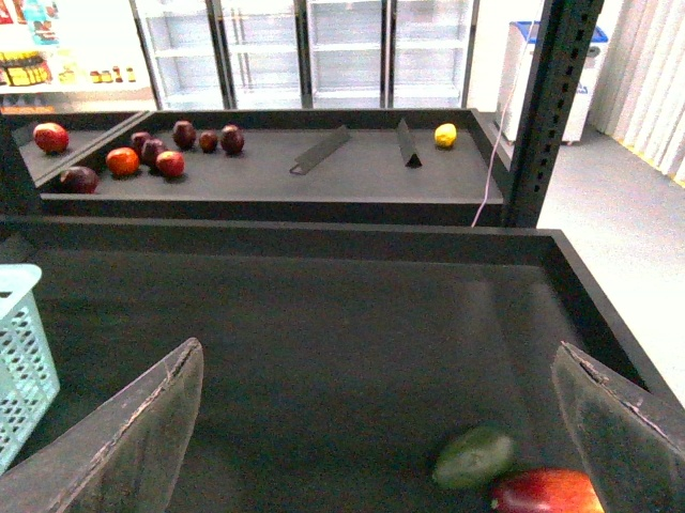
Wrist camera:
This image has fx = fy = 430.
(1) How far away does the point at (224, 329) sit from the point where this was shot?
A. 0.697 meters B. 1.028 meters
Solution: A
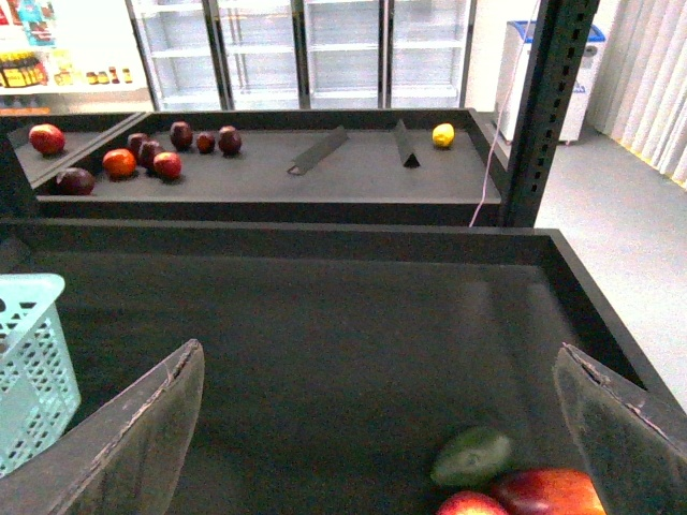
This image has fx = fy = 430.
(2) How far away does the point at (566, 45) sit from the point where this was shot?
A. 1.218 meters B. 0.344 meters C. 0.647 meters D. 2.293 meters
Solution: C
